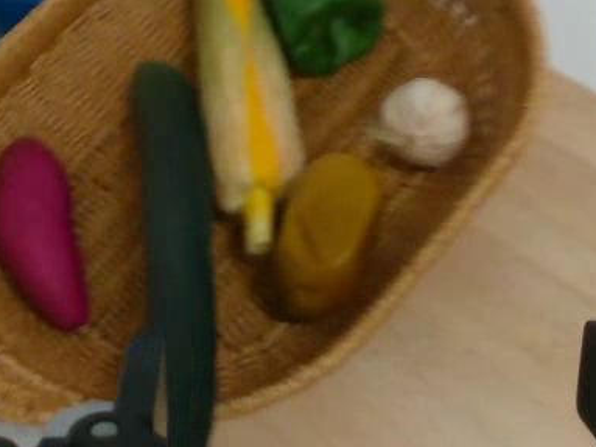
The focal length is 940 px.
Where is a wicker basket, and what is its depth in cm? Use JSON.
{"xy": [462, 21], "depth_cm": 57.4}
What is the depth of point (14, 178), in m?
0.528
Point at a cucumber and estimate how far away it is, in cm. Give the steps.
Location: (176, 181)
Opposite edges: (149, 260), (211, 256)
Apparent size = √((211 − 149)² + (260 − 256)²) = 62 px
Real size ≈ 3.1 cm
Distance from the camera = focal length × real size / apparent size = 940 × 3.1 / 62 = 47.0 cm
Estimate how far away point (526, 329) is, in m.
0.513
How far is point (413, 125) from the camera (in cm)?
52.5
